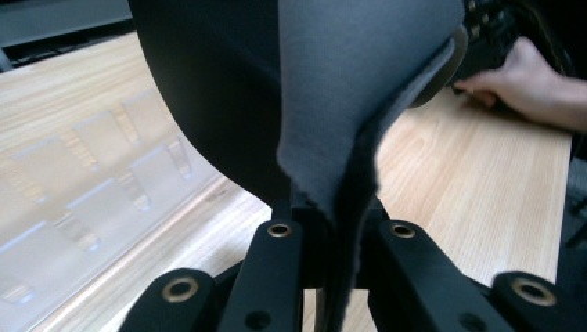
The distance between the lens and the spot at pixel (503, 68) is 38.3 cm.
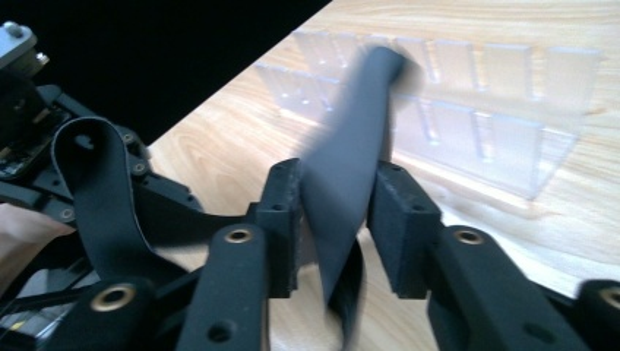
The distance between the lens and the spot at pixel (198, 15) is 86.2 cm.
